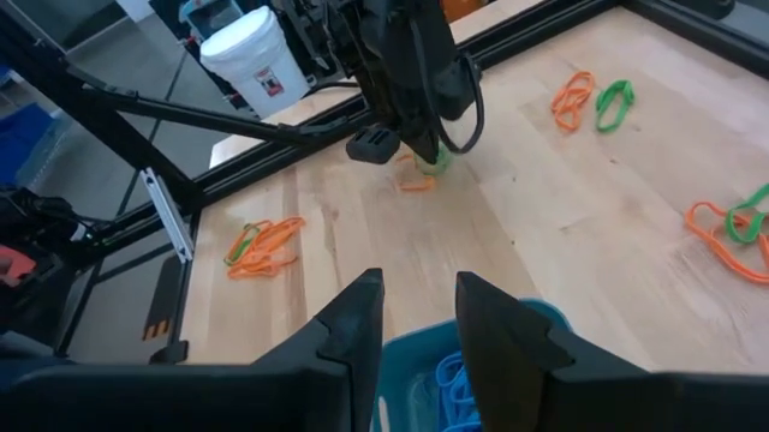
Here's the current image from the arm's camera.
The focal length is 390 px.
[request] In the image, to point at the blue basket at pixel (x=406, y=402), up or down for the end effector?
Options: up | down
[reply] down
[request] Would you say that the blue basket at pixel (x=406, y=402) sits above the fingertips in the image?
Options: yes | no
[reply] no
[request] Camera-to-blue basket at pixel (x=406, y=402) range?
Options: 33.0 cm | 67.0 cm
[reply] 33.0 cm
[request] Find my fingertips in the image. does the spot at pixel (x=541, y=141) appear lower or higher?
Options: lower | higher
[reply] higher
